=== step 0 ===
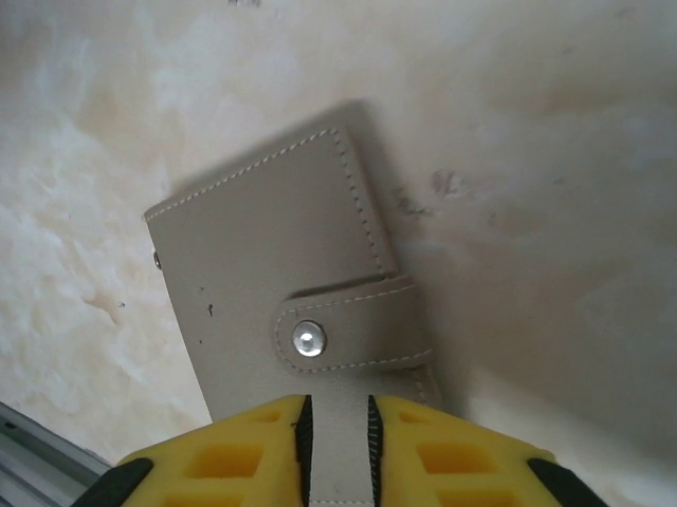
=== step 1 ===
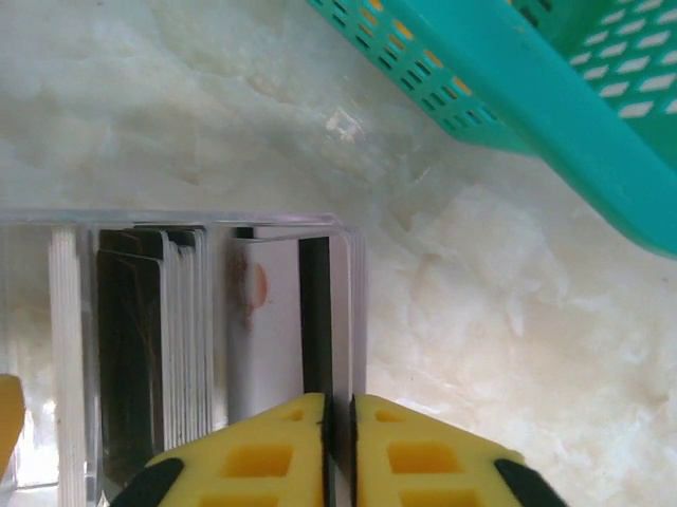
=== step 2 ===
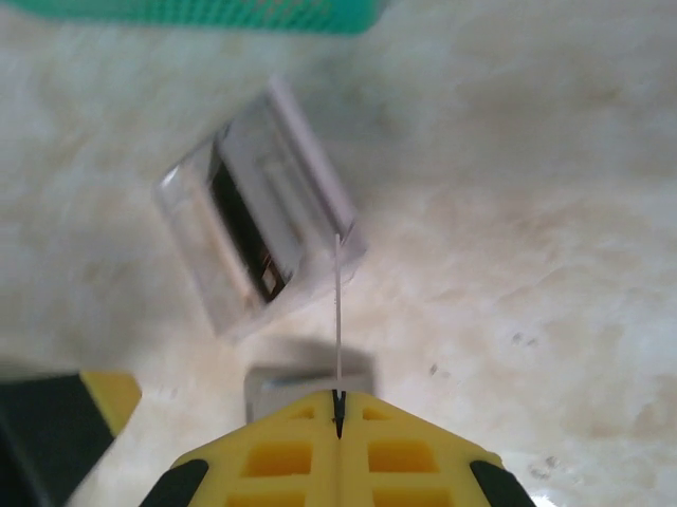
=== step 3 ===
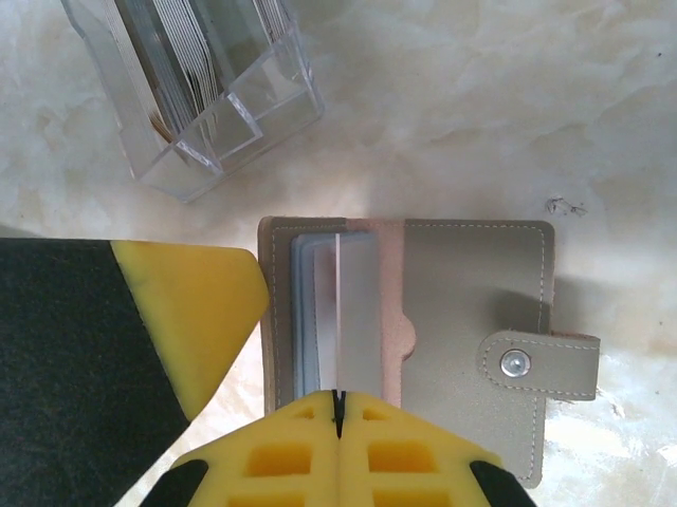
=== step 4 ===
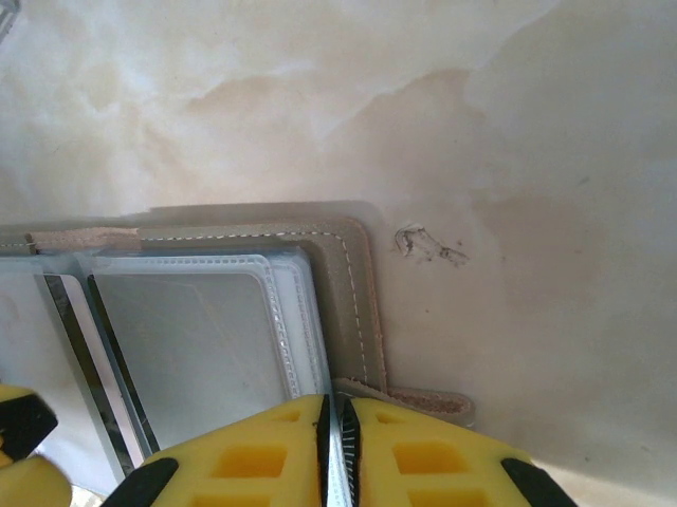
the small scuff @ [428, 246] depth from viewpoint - 81 millimetres
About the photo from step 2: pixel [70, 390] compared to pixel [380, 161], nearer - Pixel [70, 390]
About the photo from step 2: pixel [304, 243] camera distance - 215 millimetres
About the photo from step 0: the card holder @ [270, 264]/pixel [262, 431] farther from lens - The card holder @ [270, 264]
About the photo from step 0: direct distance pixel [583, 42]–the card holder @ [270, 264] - 88 millimetres
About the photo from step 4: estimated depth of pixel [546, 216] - 71 millimetres
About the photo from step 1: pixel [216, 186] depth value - 161 millimetres
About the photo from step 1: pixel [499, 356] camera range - 184 millimetres
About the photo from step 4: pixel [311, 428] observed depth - 74 millimetres
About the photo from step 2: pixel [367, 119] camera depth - 273 millimetres
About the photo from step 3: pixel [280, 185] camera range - 205 millimetres
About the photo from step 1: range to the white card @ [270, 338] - 101 millimetres
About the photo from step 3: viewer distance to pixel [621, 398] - 159 millimetres
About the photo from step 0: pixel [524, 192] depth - 94 millimetres
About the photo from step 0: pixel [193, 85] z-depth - 135 millimetres
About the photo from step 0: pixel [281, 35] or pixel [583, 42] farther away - Pixel [281, 35]
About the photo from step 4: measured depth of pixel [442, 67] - 69 millimetres
